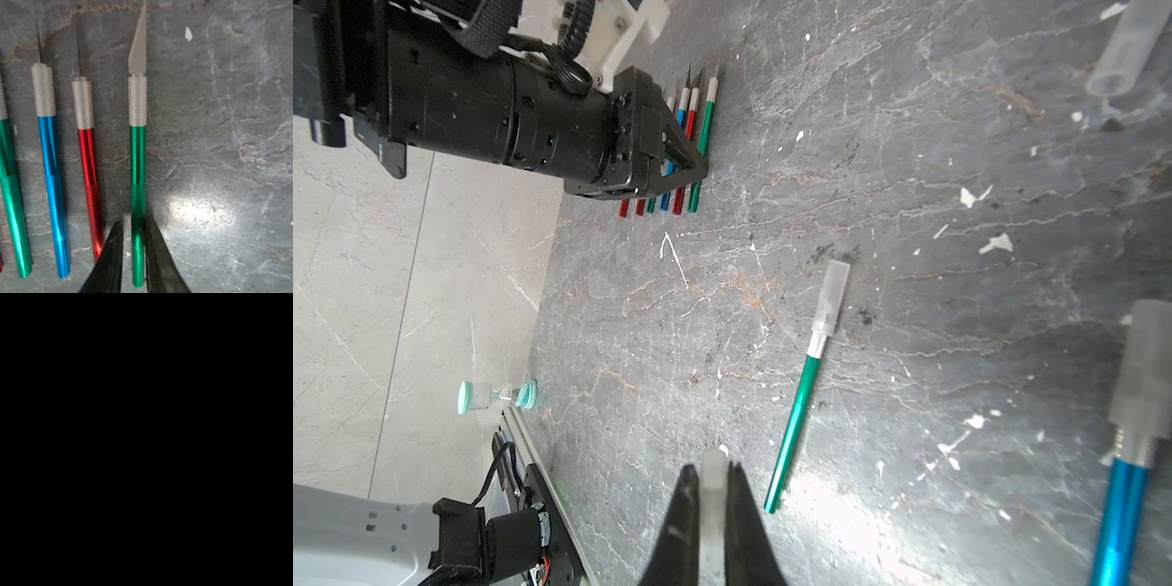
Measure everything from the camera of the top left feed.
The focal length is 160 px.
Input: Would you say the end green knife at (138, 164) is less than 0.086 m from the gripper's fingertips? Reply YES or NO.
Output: YES
